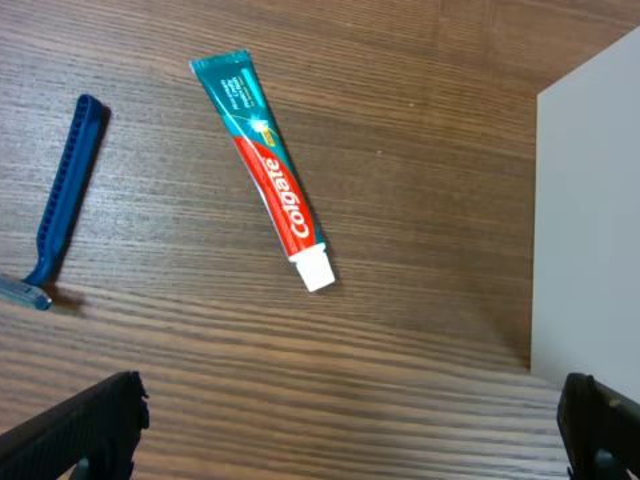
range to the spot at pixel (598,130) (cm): 21.1
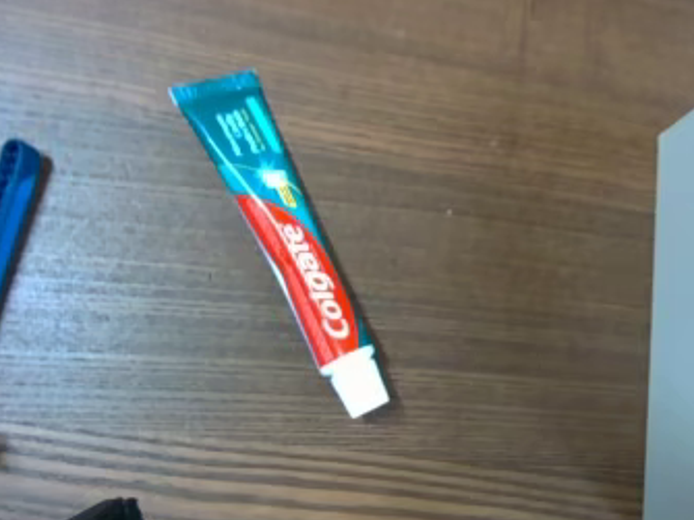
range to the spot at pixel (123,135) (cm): 28.5
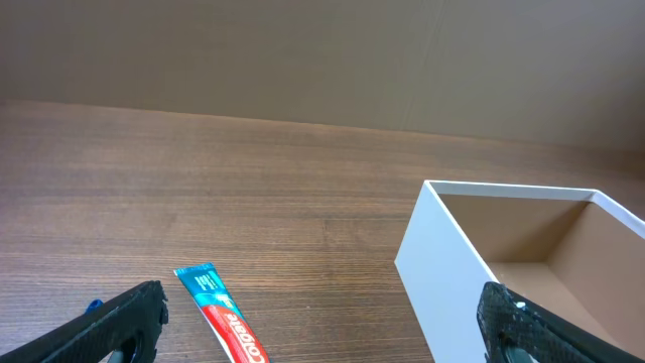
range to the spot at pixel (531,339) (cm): 7.2
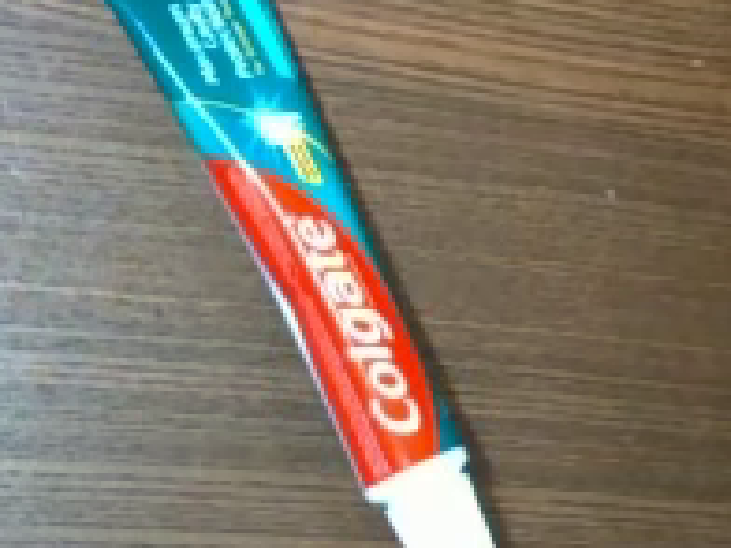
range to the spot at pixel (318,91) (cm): 27.3
